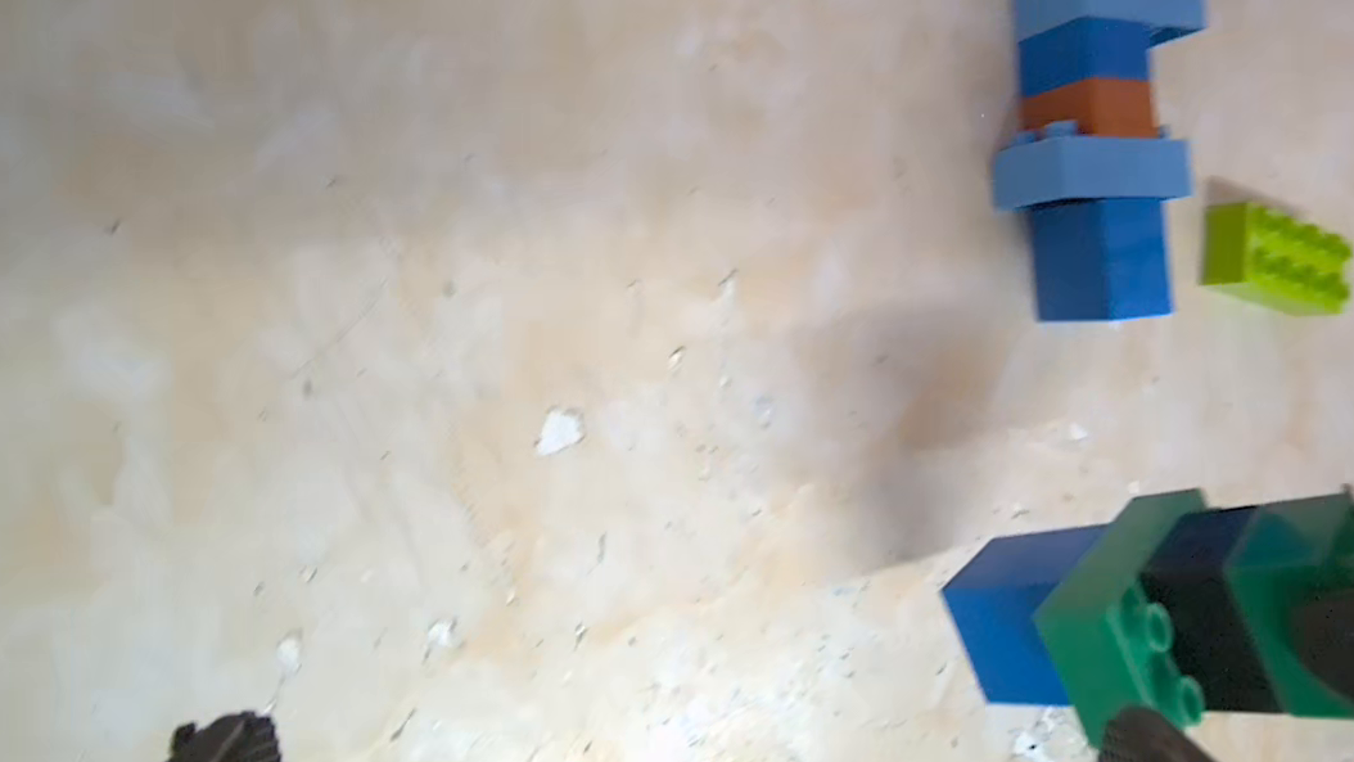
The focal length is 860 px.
Question: Would the lime brick make it through a 6 cm-wide passage? Answer yes or no.
Answer: Yes.

